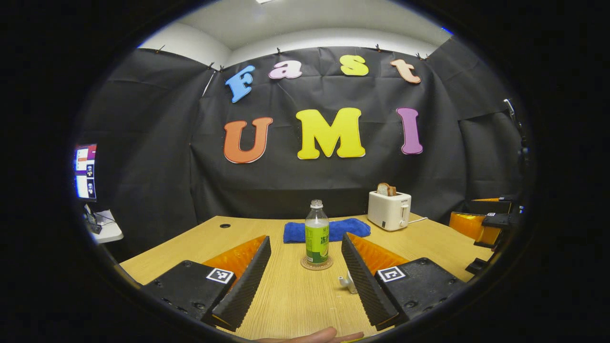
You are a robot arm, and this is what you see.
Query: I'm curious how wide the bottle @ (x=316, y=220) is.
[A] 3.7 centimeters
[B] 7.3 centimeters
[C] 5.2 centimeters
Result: C
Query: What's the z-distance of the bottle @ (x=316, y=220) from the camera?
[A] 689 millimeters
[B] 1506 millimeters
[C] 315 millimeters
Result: C
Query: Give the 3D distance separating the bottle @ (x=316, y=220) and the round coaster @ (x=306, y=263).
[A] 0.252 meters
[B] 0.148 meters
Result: B
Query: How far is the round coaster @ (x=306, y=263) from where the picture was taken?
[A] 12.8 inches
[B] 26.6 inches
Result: A
